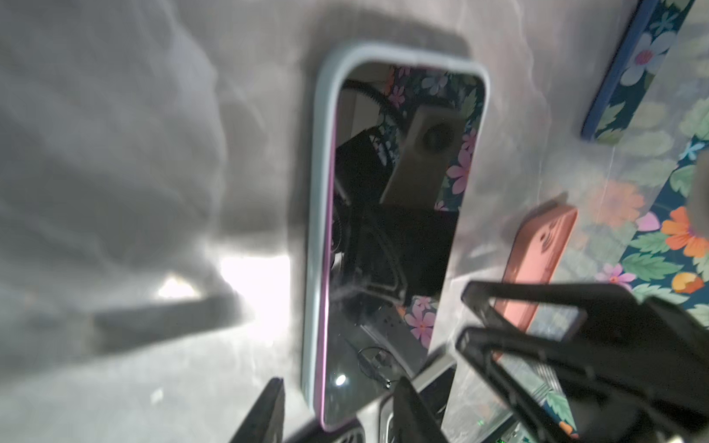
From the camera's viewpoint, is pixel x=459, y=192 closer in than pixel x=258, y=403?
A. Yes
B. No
B. No

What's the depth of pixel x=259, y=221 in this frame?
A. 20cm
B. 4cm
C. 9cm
C. 9cm

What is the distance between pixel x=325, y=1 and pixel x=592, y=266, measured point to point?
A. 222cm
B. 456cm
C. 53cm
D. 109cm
C. 53cm

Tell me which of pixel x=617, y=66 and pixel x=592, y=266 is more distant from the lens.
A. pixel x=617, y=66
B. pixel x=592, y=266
B. pixel x=592, y=266

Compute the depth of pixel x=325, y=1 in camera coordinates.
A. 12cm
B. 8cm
B. 8cm

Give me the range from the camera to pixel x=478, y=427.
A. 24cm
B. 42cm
B. 42cm

